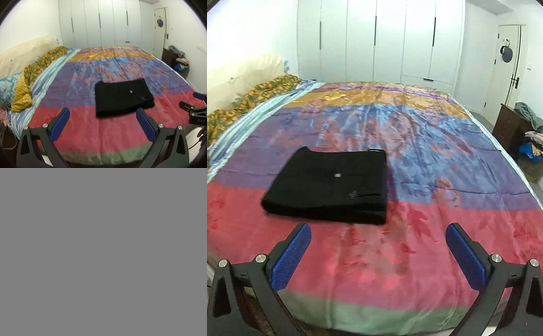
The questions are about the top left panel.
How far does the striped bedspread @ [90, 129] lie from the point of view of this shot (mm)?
292 millimeters.
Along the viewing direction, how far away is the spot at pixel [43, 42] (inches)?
35.8 inches.
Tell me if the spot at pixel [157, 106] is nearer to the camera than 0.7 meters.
Yes.
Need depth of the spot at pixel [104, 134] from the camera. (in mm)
270 millimeters.
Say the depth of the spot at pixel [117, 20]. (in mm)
1582 millimeters.
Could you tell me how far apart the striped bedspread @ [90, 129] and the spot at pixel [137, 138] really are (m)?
0.195 meters.
